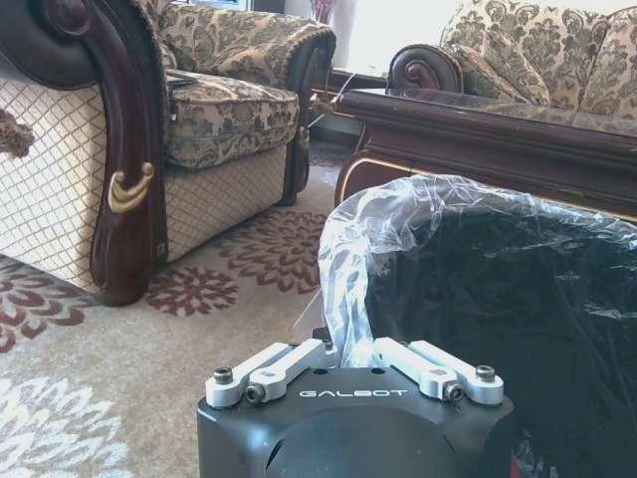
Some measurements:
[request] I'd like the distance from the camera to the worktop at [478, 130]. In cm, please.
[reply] 53.4 cm
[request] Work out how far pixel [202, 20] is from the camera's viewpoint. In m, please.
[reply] 1.364 m
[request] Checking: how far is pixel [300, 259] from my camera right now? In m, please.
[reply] 1.159 m
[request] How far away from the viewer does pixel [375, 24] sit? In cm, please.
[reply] 245.4 cm
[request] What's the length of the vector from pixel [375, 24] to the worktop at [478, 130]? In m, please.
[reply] 2.288 m
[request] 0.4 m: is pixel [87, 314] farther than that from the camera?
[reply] yes
